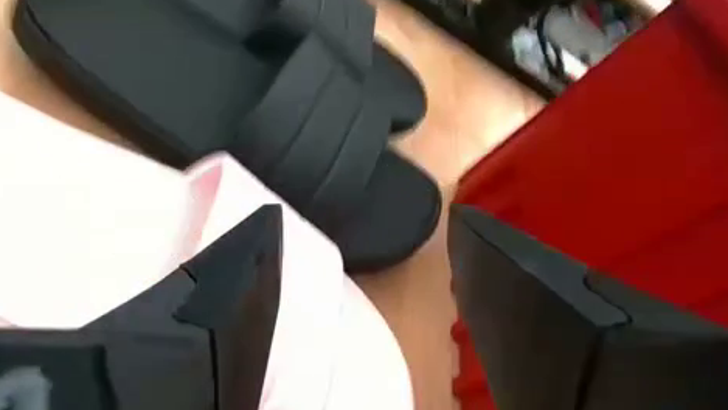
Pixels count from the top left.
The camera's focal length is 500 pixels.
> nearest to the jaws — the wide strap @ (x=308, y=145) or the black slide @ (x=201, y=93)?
the wide strap
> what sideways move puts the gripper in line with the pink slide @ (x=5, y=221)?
left: 11.9 centimeters
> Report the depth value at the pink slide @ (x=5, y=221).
17.5 centimeters
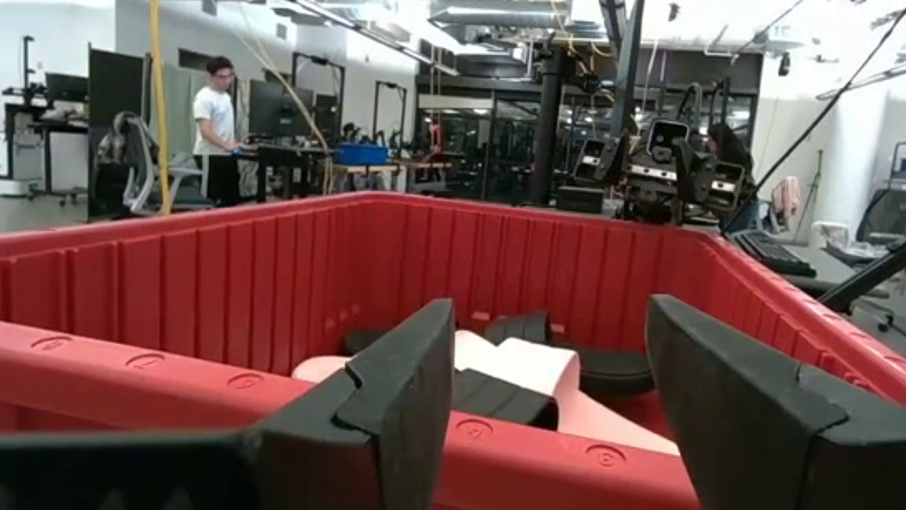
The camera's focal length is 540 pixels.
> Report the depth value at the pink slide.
48.3 centimeters
